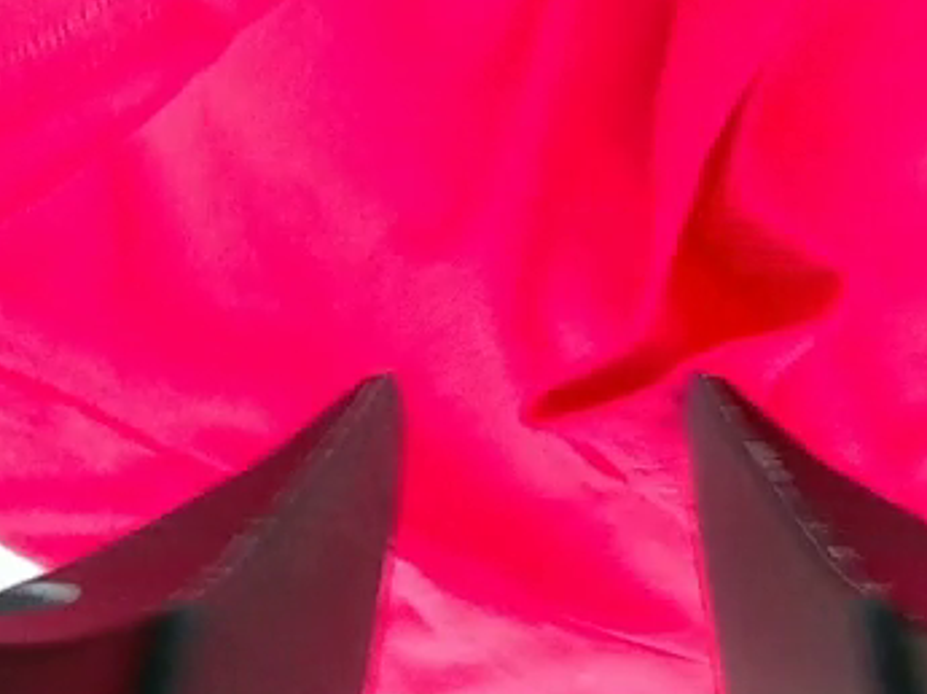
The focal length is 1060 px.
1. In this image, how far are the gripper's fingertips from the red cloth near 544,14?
7.3cm
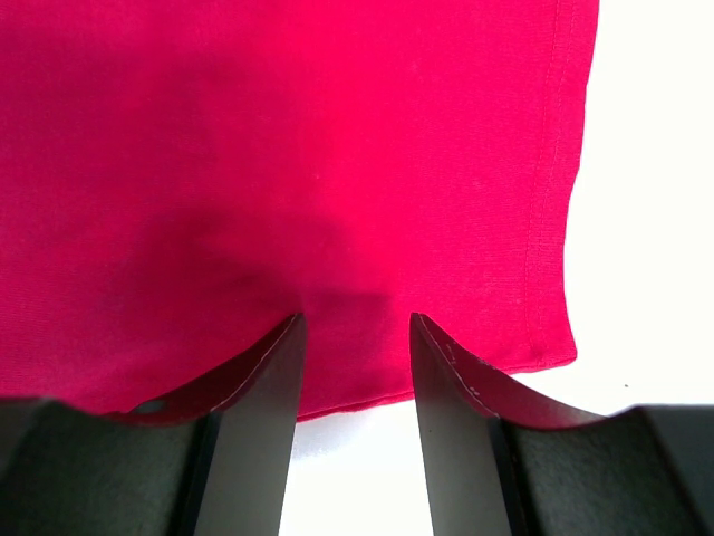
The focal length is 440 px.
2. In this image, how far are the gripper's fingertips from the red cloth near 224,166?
6.6cm
